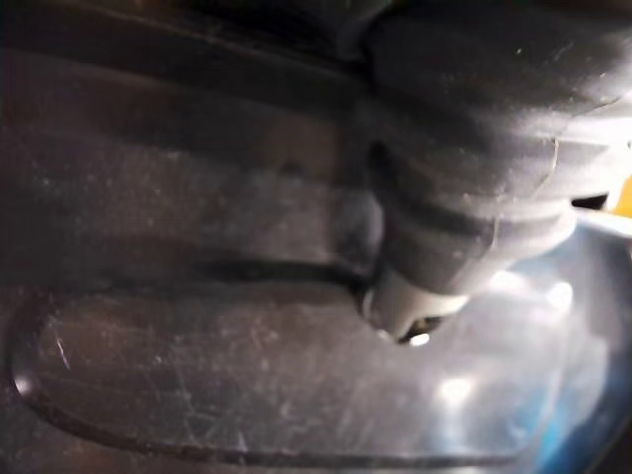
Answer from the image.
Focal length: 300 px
how far away is point <16, 454> from the camera in this shot
A. 1.7 inches
B. 3.7 inches
-> B
how far away is point <292, 161> from the camera in this shot
A. 3.7 inches
B. 2.6 inches
-> A
how far away is point <554, 194> from the camera in this shot
A. 2.5 inches
B. 4.8 inches
C. 9.0 inches
-> A
how far away is point <119, 127> from the camera in this shot
A. 1.2 inches
B. 3.4 inches
C. 0.7 inches
D. 2.0 inches
-> B
